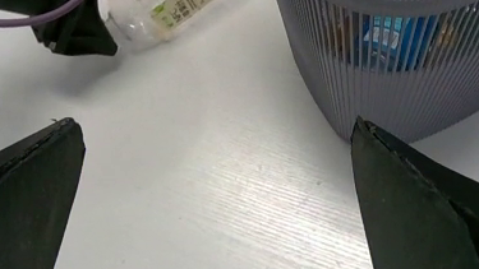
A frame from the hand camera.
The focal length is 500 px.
How far must the fingertips go to be at the blue-labelled bottle at [397, 41]? No need to be exact. Reply in plain English.
Answer:
The blue-labelled bottle at [397, 41] is 193 millimeters away.
